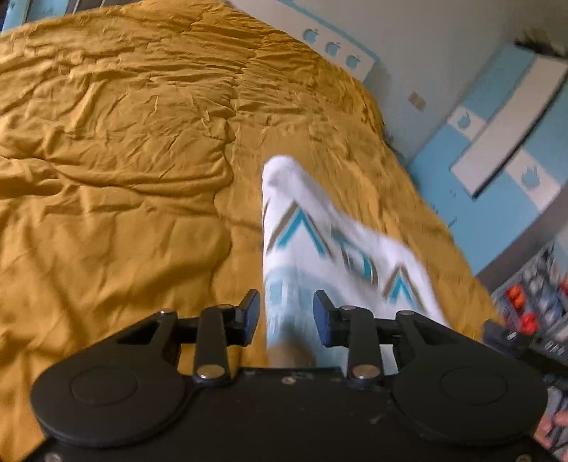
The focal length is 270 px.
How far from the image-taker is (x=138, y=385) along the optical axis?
4.7 centimetres

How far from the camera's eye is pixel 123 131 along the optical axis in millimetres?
278

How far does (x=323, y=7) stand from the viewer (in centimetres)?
127.8

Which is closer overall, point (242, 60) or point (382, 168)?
point (382, 168)

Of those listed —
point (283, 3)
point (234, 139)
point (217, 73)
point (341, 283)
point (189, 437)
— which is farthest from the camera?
point (283, 3)

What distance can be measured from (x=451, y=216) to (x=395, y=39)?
4.403ft

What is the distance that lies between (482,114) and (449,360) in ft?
7.43

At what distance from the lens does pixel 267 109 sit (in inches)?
21.60

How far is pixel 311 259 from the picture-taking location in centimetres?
23.8

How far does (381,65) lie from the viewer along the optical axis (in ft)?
5.14

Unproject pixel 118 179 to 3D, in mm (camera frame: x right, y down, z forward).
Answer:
(-178, -53, 231)

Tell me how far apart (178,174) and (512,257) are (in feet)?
6.09

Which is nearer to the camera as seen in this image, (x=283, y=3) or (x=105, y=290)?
(x=105, y=290)

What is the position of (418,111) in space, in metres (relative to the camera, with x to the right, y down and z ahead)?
(1.041, -0.974, 1.818)

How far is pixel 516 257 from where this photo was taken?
1264mm

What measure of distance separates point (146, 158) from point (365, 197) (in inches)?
14.31

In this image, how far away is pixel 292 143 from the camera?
455 mm
